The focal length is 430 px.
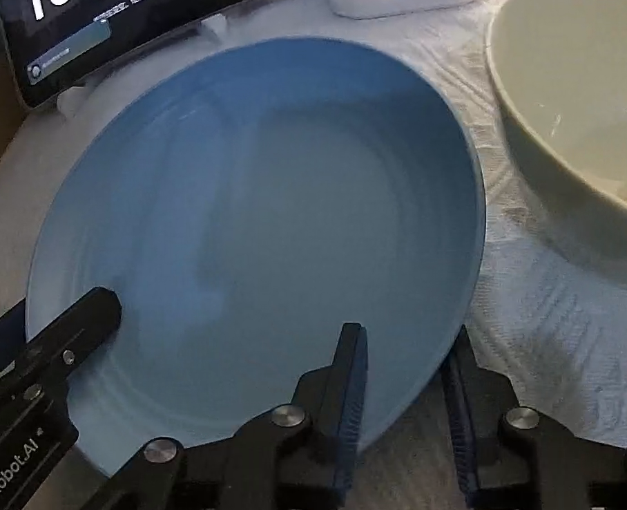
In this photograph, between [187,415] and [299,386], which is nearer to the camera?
[299,386]

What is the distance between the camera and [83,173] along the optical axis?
191 millimetres

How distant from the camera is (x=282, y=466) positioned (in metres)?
0.073

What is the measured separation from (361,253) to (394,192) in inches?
1.01

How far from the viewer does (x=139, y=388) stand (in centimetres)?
14.8

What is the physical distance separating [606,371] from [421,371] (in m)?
0.060

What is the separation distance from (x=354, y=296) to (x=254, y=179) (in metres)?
0.071

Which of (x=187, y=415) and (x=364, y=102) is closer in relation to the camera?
(x=187, y=415)

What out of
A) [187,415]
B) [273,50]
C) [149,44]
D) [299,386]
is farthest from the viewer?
[149,44]

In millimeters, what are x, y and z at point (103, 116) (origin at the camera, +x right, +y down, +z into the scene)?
(-151, -90, 260)

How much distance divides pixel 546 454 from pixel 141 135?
0.213 m

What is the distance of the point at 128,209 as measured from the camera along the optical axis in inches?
7.46

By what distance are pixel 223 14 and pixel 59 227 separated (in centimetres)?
18.7

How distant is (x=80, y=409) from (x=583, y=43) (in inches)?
9.09

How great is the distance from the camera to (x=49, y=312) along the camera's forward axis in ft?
0.531

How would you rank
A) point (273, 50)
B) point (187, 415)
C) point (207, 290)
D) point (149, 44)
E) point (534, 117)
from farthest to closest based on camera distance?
point (149, 44)
point (273, 50)
point (207, 290)
point (187, 415)
point (534, 117)

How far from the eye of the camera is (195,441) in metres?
0.133

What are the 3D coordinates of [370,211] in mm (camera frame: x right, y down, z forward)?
(20, -16, 151)

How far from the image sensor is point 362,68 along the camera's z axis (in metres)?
0.167

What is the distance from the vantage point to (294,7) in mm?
252

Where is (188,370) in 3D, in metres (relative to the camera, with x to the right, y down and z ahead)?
(-0.047, 0.042, 0.147)

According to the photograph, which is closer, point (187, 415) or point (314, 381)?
point (314, 381)

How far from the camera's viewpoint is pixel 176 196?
0.610ft
